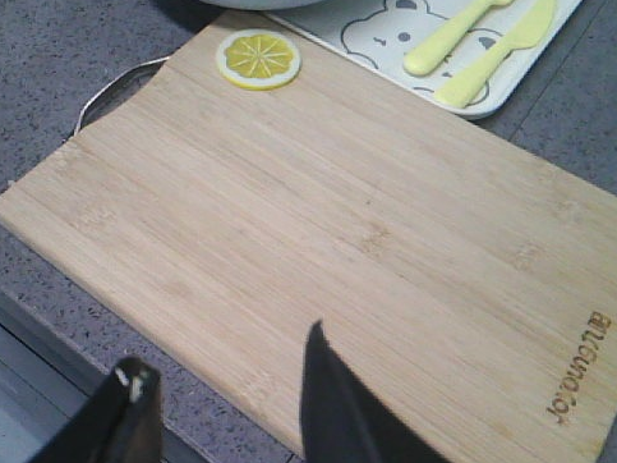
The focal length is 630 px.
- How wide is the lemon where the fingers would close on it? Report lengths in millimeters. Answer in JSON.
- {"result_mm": 58}
